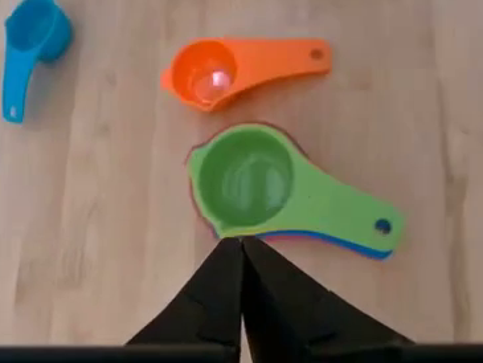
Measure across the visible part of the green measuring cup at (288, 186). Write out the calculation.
Physical span ≈ 12.4 cm
Opposite edges: (189, 173), (378, 199)
Apparent span = √((378 − 189)² + (199 − 173)²) = 191 px
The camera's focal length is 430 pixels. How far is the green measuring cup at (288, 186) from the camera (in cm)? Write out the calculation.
Depth = focal length × physical span / apparent span = 430 × 12.4 / 191 = 27.9 cm
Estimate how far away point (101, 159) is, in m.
0.412
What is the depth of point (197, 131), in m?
0.377
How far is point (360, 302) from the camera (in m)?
0.300
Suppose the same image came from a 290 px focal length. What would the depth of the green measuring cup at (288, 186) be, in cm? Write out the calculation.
Depth = focal length × physical span / apparent span = 290 × 12.4 / 191 = 18.8 cm
